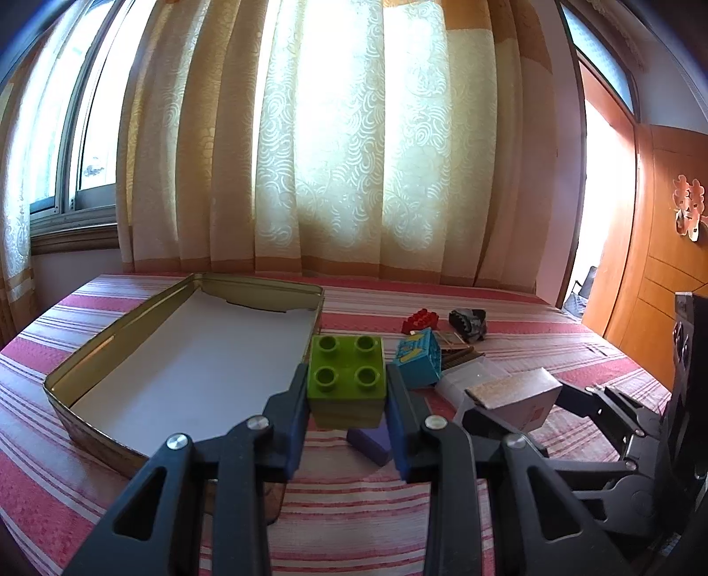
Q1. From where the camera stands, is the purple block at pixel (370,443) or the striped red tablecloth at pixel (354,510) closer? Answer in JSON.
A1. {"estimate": "striped red tablecloth"}

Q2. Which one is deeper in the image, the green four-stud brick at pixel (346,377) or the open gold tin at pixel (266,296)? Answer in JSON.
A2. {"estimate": "open gold tin"}

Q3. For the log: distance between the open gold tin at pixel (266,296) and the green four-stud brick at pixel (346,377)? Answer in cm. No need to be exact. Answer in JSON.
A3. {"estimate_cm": 29}

